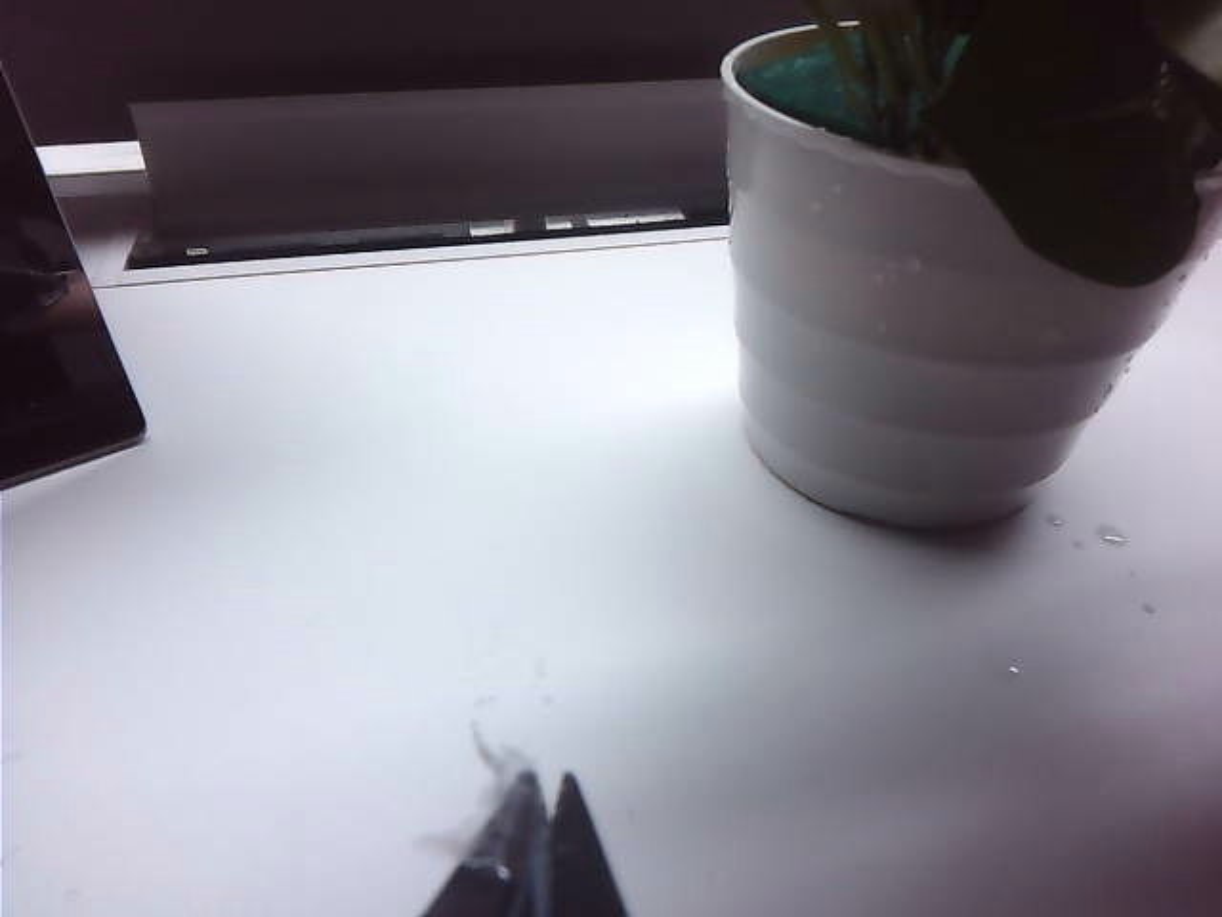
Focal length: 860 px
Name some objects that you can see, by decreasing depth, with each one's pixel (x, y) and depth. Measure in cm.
1. black tablet: [67, 396]; 31.0 cm
2. white plant pot: [907, 358]; 25.0 cm
3. green potted plant: [957, 226]; 21.6 cm

